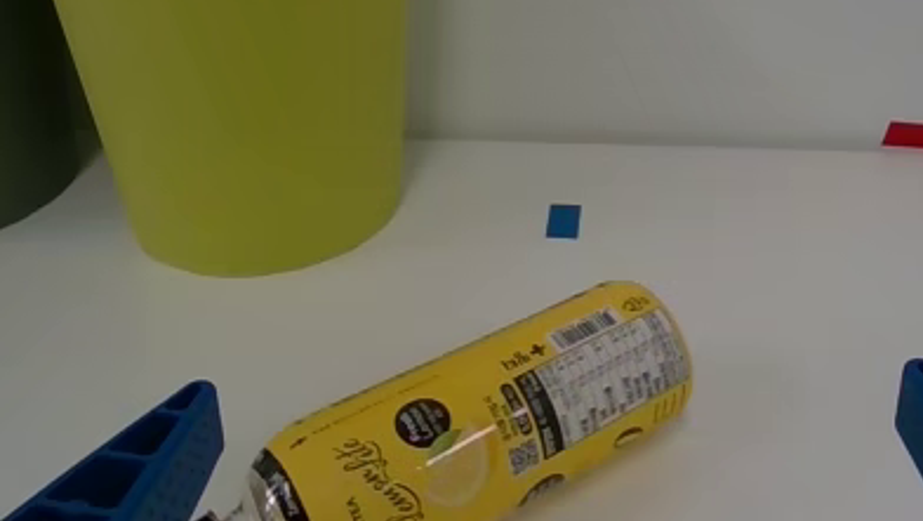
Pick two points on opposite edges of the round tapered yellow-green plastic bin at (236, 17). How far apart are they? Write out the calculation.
Real span ≈ 16.7 cm
Opposite edges: (67, 33), (403, 33)
Span in the image = 403 - 67 = 336 px
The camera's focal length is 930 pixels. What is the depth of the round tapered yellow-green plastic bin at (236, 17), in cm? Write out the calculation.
Depth = focal length * real span / span in the image = 930 * 16.7 / 336 = 46.2 cm
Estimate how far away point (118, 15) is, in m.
0.422
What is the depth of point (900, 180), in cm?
61.4
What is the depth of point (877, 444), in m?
0.397
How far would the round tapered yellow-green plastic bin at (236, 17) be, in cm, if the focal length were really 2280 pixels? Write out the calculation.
Depth = focal length * real span / span in the image = 2280 * 16.7 / 336 = 113.3 cm
